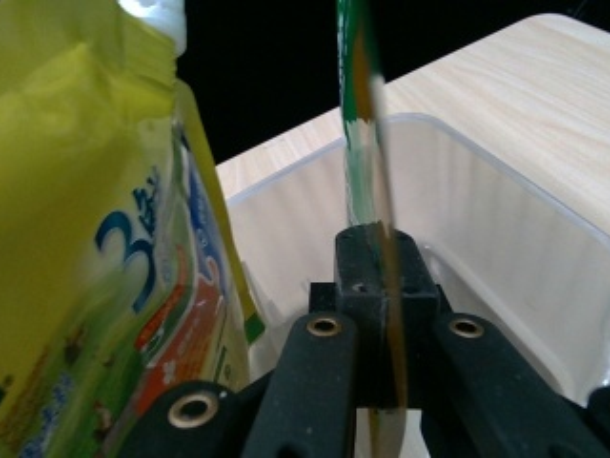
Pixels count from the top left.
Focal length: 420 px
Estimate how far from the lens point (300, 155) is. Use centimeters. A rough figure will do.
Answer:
36
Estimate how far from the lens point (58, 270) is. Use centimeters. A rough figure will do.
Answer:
8
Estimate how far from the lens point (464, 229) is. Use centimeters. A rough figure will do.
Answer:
22
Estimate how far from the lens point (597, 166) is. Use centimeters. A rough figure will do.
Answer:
26
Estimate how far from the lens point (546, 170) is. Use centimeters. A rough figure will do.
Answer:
27
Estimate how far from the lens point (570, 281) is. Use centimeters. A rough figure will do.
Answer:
16
